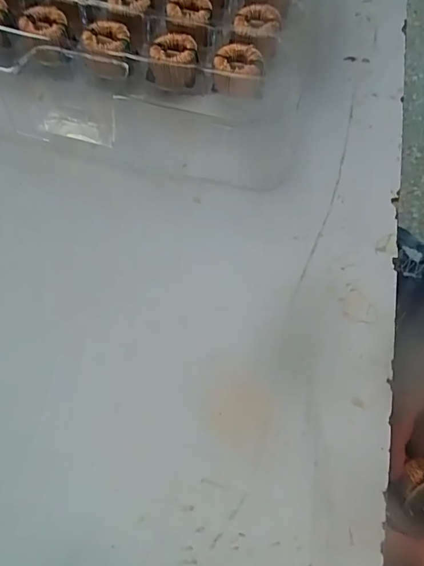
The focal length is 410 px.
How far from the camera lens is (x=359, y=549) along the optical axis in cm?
15.7

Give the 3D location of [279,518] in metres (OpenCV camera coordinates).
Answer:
(0.026, 0.091, 0.161)

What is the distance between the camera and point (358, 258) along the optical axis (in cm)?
20.6

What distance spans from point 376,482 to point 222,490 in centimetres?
6.2

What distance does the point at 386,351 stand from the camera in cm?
18.7

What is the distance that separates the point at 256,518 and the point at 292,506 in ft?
0.05

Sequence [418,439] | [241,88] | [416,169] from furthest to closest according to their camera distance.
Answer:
[416,169] > [418,439] > [241,88]

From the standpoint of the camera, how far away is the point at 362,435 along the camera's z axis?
0.568 feet

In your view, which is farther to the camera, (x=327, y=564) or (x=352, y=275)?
(x=352, y=275)

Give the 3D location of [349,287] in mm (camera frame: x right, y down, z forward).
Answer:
(66, 2, 200)

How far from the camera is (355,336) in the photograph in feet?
0.62

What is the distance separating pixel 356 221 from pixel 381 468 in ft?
0.39

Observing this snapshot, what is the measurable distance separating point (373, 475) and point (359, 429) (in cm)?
1.8

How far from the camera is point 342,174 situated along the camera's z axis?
0.741 feet

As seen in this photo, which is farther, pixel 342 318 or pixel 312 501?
pixel 342 318

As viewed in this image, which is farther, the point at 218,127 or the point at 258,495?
the point at 218,127

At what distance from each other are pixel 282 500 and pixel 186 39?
0.23 m

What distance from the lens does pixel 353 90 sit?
0.816ft

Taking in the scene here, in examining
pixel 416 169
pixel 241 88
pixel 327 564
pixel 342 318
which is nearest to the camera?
pixel 327 564

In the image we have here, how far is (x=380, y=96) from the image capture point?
249 millimetres

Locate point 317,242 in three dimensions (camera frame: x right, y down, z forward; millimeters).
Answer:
(53, -21, 210)

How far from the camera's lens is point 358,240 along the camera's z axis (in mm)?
210

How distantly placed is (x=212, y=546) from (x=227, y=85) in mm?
215
